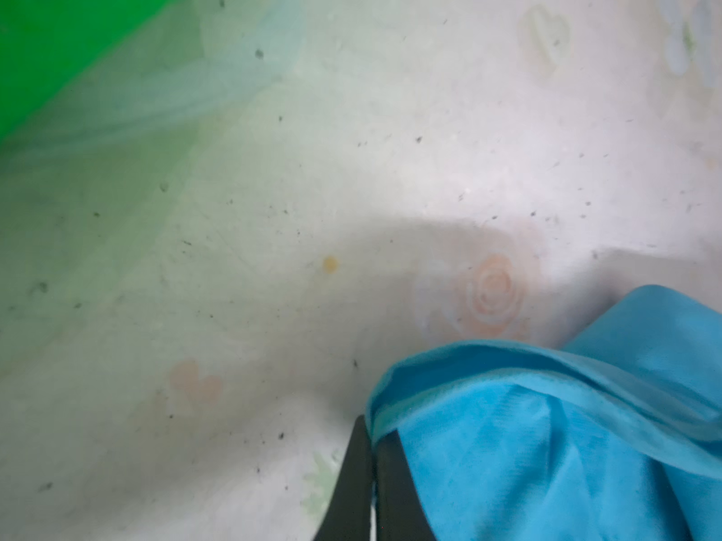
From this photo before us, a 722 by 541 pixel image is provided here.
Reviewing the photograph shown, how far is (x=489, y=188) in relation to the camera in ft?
0.502

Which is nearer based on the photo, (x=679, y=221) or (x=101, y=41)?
(x=101, y=41)

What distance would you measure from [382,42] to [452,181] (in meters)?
0.066

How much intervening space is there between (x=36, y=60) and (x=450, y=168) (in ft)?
0.478

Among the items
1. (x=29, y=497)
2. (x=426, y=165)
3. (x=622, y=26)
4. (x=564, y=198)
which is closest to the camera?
(x=29, y=497)

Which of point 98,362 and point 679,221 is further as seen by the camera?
point 679,221

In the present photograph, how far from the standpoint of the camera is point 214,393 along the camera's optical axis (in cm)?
10.5

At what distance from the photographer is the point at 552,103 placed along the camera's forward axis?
17.4cm

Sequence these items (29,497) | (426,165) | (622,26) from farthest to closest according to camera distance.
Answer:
(622,26) > (426,165) > (29,497)

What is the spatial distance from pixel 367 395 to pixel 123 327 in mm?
86

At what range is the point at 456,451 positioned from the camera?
13.3 centimetres

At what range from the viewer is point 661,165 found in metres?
0.219

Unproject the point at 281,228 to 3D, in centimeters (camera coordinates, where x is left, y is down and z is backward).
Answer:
(2.9, -1.5, -11.4)

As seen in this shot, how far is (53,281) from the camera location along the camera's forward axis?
9.1cm

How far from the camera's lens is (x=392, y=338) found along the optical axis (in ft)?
0.425

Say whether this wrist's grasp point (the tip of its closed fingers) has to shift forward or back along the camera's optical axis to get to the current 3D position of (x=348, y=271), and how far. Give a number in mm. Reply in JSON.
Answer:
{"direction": "forward", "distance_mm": 28}

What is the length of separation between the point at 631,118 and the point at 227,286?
281 mm

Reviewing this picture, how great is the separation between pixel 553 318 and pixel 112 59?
0.712 feet

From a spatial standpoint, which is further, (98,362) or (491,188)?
(491,188)

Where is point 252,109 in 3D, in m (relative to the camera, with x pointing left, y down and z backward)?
(0.040, -0.056, -0.112)

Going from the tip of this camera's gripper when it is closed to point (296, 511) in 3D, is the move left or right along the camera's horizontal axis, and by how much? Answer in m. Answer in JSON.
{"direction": "left", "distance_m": 0.027}

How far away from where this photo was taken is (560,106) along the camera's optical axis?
177 mm

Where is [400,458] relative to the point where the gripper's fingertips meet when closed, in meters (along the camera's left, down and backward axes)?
(-0.006, -0.005, 0.021)

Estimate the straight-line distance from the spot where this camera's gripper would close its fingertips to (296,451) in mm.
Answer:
35

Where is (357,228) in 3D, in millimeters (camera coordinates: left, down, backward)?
(1, -17, -126)

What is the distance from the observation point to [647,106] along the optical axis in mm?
215

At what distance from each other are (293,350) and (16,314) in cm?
7.6
